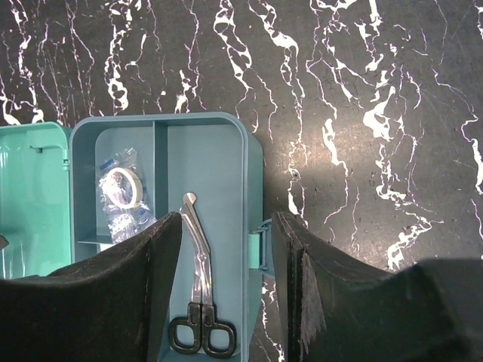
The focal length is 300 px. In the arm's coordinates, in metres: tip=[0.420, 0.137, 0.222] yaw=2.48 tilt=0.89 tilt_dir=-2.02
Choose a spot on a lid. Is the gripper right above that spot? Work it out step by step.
Lid: at (34, 150)
Where the gripper would land: (273, 194)
Offset right in the picture ~ -0.248 m
Offset up in the picture ~ 0.049 m
Picture right, in the arm's axes = (cos(yaw), sin(yaw)) = (cos(2.48), sin(2.48)) = (-0.789, 0.614)
Picture up, in the arm's axes = (-sin(yaw), cos(yaw)) = (-0.614, -0.789)
Move = offset right * picture right + offset up * picture up = -0.248 * (-0.789, 0.614) + 0.049 * (-0.614, -0.789) = (0.166, -0.191) m
New position = tip + move = (0.420, 0.137) + (0.166, -0.191) = (0.586, -0.054) m
Length of the move = sqrt(0.166**2 + (-0.191)**2) = 0.253 m
Lined up (within 0.02 m)? 0.253 >= 0.02, so no
